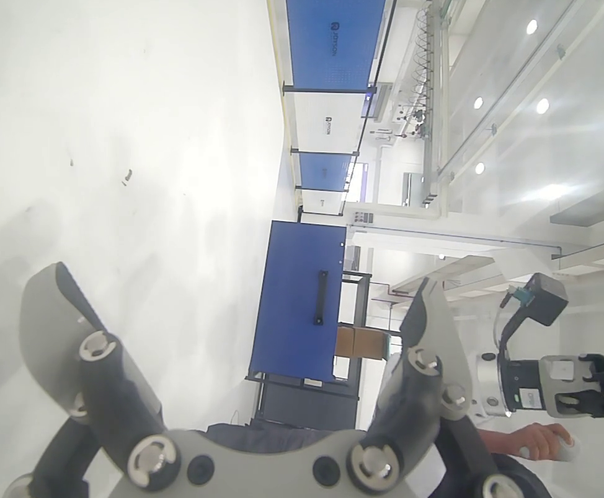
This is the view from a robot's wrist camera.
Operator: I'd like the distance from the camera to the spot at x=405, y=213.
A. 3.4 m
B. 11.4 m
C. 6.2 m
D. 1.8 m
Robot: C
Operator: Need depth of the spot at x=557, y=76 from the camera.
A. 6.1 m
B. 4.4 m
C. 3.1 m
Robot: B
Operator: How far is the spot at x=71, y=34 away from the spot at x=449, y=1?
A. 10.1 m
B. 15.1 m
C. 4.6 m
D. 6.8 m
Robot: D
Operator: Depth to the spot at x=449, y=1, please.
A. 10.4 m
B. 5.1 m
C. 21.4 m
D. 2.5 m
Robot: B
